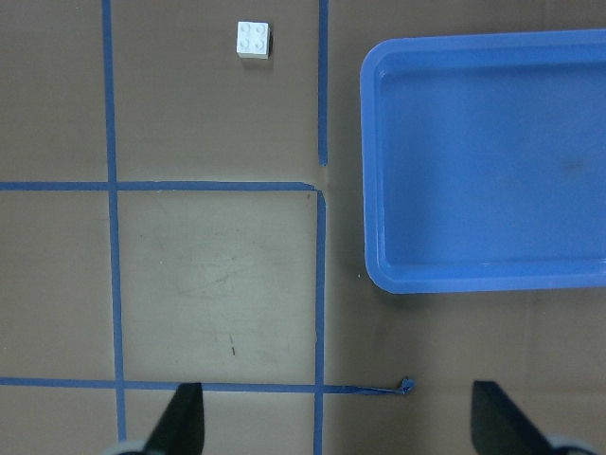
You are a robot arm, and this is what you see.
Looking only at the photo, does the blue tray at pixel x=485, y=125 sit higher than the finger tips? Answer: yes
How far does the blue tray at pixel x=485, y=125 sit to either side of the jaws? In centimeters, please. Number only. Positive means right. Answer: 18.4
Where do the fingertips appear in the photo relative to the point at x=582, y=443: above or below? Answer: above
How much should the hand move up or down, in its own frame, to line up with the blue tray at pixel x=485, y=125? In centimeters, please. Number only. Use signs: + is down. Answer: -13.6
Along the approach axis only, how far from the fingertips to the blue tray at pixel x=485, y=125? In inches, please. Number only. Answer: 13.2
